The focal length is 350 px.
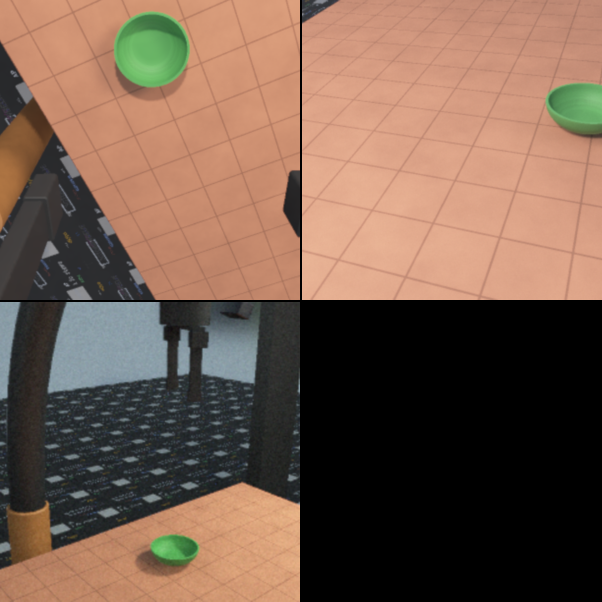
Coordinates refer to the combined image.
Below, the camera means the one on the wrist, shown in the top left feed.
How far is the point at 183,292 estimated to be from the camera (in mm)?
626

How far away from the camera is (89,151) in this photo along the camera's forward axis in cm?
48.7

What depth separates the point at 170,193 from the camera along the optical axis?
52.4 centimetres

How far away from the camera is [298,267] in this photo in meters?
0.602

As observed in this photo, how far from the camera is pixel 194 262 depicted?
1.942 feet

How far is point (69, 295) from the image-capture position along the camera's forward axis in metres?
1.633

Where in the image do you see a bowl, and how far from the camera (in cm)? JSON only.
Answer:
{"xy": [151, 49], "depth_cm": 41.5}

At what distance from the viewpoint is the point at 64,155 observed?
4.205 ft
